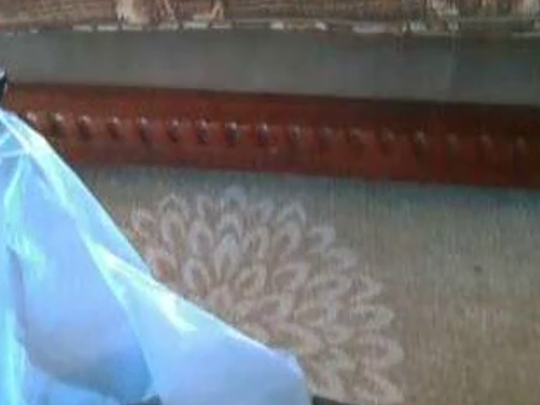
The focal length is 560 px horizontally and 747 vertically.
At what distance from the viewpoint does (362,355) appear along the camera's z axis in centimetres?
68.7

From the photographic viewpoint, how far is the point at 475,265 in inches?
31.06

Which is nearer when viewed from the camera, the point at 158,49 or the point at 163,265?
the point at 158,49

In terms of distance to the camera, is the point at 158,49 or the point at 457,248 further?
the point at 457,248

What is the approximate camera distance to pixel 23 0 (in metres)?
0.58

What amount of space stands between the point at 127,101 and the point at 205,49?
121 millimetres

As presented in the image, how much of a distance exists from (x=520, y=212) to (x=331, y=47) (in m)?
0.36

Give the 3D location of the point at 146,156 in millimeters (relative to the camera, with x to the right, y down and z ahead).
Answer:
(-169, -46, 750)

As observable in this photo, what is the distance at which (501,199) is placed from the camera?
0.87 m

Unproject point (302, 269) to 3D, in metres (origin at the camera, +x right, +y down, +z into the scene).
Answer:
(0.040, 0.068, 0.773)

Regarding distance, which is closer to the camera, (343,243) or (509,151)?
(509,151)

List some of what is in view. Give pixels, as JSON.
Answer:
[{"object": "bag", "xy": [42, 333]}]

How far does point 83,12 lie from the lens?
0.59 metres

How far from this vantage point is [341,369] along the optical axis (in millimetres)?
673

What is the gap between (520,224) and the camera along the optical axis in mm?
840

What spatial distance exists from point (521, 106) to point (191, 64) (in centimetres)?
40.3

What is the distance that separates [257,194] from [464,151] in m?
0.29

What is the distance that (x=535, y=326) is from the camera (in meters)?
0.73
